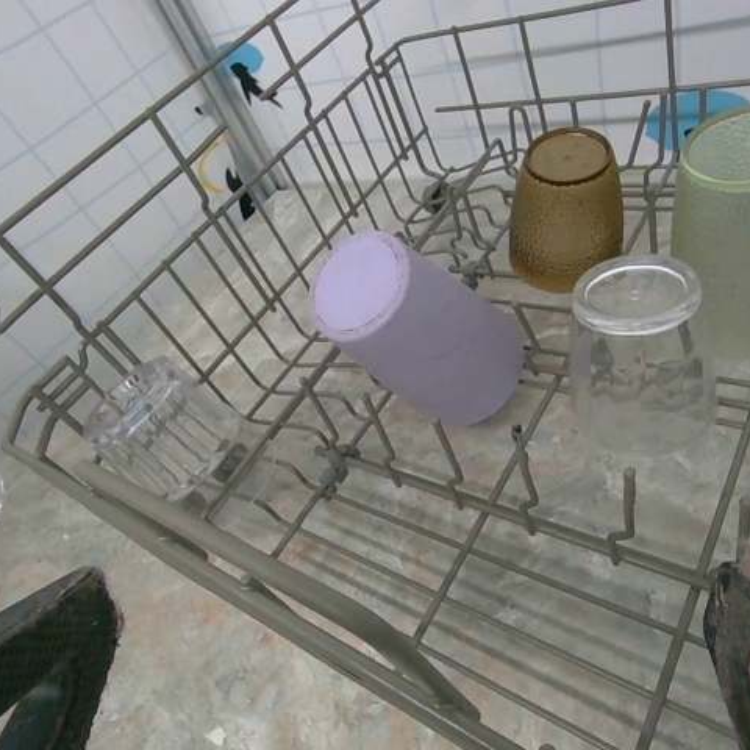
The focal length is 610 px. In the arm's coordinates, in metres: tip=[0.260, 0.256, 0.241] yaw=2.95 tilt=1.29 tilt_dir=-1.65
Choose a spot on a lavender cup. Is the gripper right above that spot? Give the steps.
Lavender cup: at (421, 338)
Spot straight below the gripper: below the image
Offset right in the image ~ -0.032 m
Offset up in the image ~ 0.192 m
Image right, in the arm's axes = (cos(yaw), sin(yaw)) = (cos(2.95), sin(2.95)) = (-0.982, 0.190)
Image up, in the arm's axes = (-sin(yaw), cos(yaw)) = (-0.190, -0.982)
Move = offset right * image right + offset up * image up = -0.032 * (-0.982, 0.190) + 0.192 * (-0.190, -0.982) = (-0.005, -0.195) m
Target = tip + move = (0.260, 0.256) + (-0.005, -0.195) = (0.255, 0.061) m
Distance to move = sqrt((-0.005)**2 + (-0.195)**2) = 0.195 m
Lined up (within 0.02 m)? 0.195 >= 0.02, so no
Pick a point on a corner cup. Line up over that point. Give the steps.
Corner cup: at (157, 424)
Spot straight below the gripper: below the image
Offset right in the image ~ -0.195 m
Offset up in the image ~ 0.189 m
Image right, in the arm's axes = (cos(yaw), sin(yaw)) = (cos(2.95), sin(2.95)) = (-0.982, 0.190)
Image up, in the arm's axes = (-sin(yaw), cos(yaw)) = (-0.190, -0.982)
Move = offset right * image right + offset up * image up = -0.195 * (-0.982, 0.190) + 0.189 * (-0.190, -0.982) = (0.156, -0.223) m
Target = tip + move = (0.260, 0.256) + (0.156, -0.223) = (0.416, 0.033) m
Distance to move = sqrt(0.156**2 + (-0.223)**2) = 0.272 m
Lined up before moving (within 0.02 m)? 0.272 >= 0.02, so no
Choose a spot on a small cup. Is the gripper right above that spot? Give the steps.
Small cup: at (641, 369)
Spot straight below the gripper: below the image
Offset right in the image ~ 0.064 m
Offset up in the image ~ 0.162 m
Image right, in the arm's axes = (cos(yaw), sin(yaw)) = (cos(2.95), sin(2.95)) = (-0.982, 0.190)
Image up, in the arm's axes = (-sin(yaw), cos(yaw)) = (-0.190, -0.982)
Move = offset right * image right + offset up * image up = 0.064 * (-0.982, 0.190) + 0.162 * (-0.190, -0.982) = (-0.094, -0.147) m
Target = tip + move = (0.260, 0.256) + (-0.094, -0.147) = (0.166, 0.109) m
Distance to move = sqrt((-0.094)**2 + (-0.147)**2) = 0.174 m
Lined up (within 0.02 m)? 0.174 >= 0.02, so no
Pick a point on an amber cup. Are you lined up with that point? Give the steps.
Amber cup: at (567, 207)
Spot straight below the gripper: below the image
Offset right in the image ~ 0.057 m
Offset up in the image ~ 0.273 m
Image right, in the arm's axes = (cos(yaw), sin(yaw)) = (cos(2.95), sin(2.95)) = (-0.982, 0.190)
Image up, in the arm's axes = (-sin(yaw), cos(yaw)) = (-0.190, -0.982)
Move = offset right * image right + offset up * image up = 0.057 * (-0.982, 0.190) + 0.273 * (-0.190, -0.982) = (-0.108, -0.257) m
Target = tip + move = (0.260, 0.256) + (-0.108, -0.257) = (0.152, -0.001) m
Distance to move = sqrt((-0.108)**2 + (-0.257)**2) = 0.279 m
Lined up (within 0.02 m)? 0.279 >= 0.02, so no
